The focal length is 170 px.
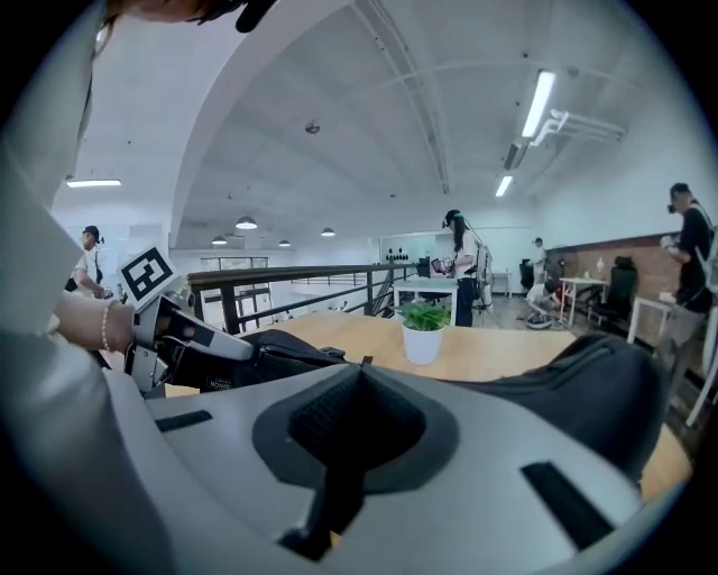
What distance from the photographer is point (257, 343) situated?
19.1 centimetres

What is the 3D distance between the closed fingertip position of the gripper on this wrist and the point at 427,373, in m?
0.33

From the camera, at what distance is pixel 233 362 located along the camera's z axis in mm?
161

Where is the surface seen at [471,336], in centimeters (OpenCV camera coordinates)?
(37.9, 18.1, 50.4)

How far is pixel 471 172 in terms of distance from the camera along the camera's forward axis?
11.595ft

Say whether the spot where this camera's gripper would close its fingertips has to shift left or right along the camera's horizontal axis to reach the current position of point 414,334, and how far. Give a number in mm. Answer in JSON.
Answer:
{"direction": "right", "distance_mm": 132}

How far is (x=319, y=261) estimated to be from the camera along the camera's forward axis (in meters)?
6.17

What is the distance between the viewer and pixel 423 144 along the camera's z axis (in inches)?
114.22

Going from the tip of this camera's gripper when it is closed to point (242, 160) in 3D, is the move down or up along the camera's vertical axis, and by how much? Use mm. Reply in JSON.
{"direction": "up", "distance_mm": 2868}

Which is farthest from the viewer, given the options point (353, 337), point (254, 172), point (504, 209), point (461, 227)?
point (504, 209)

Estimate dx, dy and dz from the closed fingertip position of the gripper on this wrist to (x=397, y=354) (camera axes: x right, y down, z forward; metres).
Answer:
(0.111, 0.146, 0.342)

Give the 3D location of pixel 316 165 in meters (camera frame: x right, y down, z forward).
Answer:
(-1.106, -2.974, 3.707)

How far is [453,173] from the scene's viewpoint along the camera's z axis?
3.78 metres

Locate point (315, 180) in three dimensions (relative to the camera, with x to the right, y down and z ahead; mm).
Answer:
(-1290, -2964, 4347)

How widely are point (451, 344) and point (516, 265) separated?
547.7 centimetres

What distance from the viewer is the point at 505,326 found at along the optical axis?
85.53 inches

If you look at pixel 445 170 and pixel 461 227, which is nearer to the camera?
pixel 461 227

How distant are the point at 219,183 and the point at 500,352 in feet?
19.42

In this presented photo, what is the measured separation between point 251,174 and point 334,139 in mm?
2385

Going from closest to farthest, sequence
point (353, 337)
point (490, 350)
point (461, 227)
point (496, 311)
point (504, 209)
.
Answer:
point (490, 350) → point (353, 337) → point (461, 227) → point (496, 311) → point (504, 209)

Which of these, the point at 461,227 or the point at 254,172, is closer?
the point at 461,227

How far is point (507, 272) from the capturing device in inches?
159.42

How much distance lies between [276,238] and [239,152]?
382.2 centimetres

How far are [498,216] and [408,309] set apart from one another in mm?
5869

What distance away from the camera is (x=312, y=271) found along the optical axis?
112.6cm

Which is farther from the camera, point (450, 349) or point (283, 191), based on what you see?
point (283, 191)

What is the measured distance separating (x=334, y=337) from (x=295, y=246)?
20.927 feet
